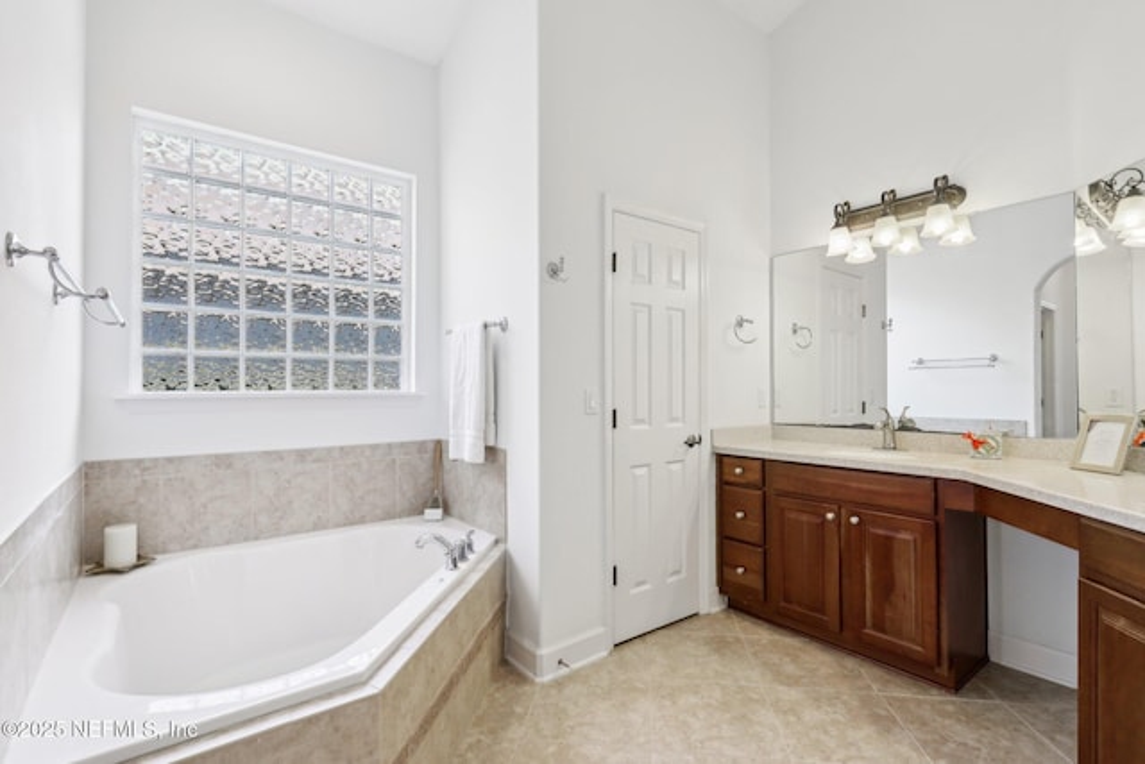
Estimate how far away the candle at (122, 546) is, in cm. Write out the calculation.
Endpoints: (120, 523), (120, 569)
Real size ≈ 18.1 cm
Size in pixels = 569 − 523 = 46 px
Focal length ≈ 520 px
Distance from the camera = focal length × real size ÷ size in pixels = 520 × 18.1 ÷ 46 = 204.6 cm
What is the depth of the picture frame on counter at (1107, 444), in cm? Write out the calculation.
Endpoints: (1075, 445), (1131, 445)
Real size ≈ 20.7 cm
Size in pixels = 1131 − 1075 = 56 px
Distance from the camera = focal length × real size ÷ size in pixels = 520 × 20.7 ÷ 56 = 192.2 cm
